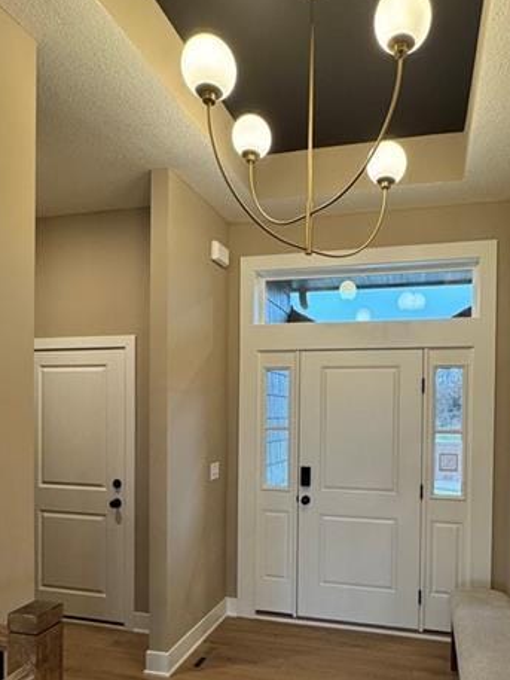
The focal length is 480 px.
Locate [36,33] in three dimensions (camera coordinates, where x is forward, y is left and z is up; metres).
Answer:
(2.16, 0.79, 1.12)

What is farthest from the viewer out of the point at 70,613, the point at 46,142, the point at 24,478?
the point at 70,613

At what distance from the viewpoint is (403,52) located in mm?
1521

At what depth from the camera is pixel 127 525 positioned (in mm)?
3351

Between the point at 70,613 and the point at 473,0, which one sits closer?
the point at 473,0

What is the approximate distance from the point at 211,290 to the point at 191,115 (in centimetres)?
119

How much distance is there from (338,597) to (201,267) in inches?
98.8

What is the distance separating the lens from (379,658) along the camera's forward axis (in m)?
2.67

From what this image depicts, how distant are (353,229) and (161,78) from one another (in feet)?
5.25

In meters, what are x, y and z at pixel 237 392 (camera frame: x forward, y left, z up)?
(3.65, 0.12, -0.42)

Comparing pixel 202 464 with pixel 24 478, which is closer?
pixel 24 478

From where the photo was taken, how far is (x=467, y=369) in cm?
308

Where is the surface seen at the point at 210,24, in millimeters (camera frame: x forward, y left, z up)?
(2484, 172, 1387)

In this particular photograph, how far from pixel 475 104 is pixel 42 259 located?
304 centimetres

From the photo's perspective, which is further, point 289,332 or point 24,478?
point 289,332

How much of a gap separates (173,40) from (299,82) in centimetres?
64

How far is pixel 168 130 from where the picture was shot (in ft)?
8.93

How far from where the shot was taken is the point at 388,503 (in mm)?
3127

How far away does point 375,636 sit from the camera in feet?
9.75

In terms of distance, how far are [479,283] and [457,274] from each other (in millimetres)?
203

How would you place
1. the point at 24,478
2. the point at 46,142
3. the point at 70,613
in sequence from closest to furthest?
the point at 24,478, the point at 46,142, the point at 70,613

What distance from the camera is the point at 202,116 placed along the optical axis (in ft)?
9.06

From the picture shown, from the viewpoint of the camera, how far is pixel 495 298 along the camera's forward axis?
10.0ft
